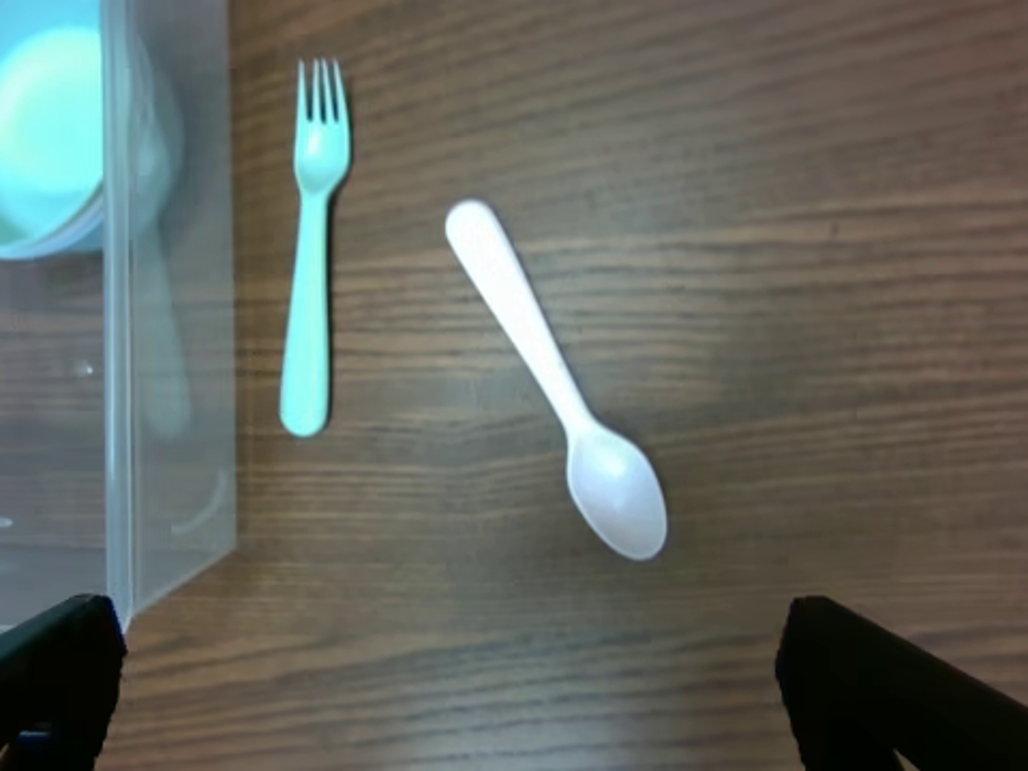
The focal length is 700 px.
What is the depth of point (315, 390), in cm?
30.3
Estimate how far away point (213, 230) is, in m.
0.312
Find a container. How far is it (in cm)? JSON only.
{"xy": [52, 375], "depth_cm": 33.7}
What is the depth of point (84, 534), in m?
0.333
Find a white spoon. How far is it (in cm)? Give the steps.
Location: (613, 485)
Edges: (447, 217), (656, 554)
Span in pixels = √((656 - 447)² + (554 - 217)²) = 397 px
Real span ≈ 15.9 cm
Distance = focal length · real span / span in pixels = 700 · 15.9 / 397 = 28.0 cm
